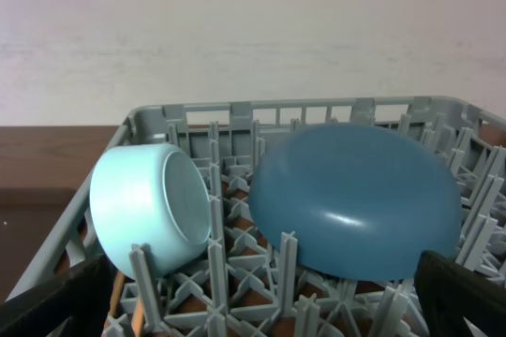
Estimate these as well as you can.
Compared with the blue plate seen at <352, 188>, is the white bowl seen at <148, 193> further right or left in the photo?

left

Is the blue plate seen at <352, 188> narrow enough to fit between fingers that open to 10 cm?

nope

